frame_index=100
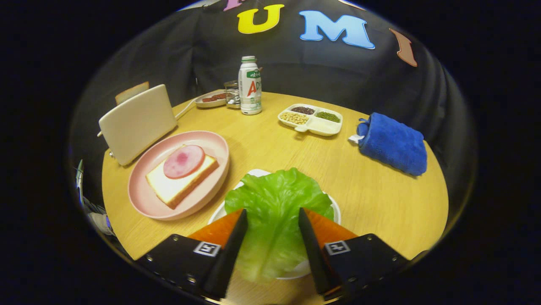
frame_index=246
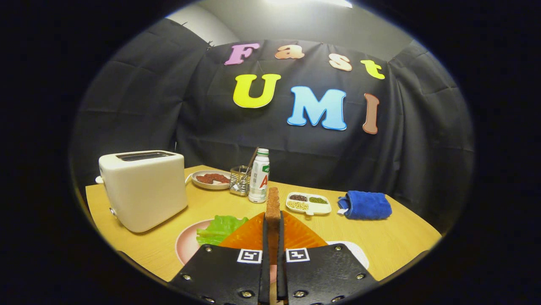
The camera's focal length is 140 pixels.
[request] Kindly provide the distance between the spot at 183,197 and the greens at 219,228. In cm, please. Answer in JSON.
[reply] {"answer_cm": 15.0}
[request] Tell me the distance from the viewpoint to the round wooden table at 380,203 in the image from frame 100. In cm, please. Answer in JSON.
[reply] {"answer_cm": 16.0}
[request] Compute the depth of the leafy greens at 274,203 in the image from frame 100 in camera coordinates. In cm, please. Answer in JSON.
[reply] {"answer_cm": 14.7}
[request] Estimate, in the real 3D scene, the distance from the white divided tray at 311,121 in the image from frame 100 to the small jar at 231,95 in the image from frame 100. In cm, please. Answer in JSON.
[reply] {"answer_cm": 29.3}
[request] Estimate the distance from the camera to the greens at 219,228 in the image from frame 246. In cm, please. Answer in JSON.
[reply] {"answer_cm": 23.4}
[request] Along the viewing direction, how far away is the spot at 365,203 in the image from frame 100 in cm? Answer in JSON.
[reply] {"answer_cm": 16.6}
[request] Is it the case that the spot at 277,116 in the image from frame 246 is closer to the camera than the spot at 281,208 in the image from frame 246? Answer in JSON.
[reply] {"answer": false}
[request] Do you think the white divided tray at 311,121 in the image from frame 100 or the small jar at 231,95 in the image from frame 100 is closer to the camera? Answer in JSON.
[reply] {"answer": "white divided tray"}
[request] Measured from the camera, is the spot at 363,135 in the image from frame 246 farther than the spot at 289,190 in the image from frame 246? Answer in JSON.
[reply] {"answer": true}
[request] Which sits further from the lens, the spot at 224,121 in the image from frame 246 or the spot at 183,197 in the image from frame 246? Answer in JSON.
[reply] {"answer": "spot at 224,121 in the image from frame 246"}
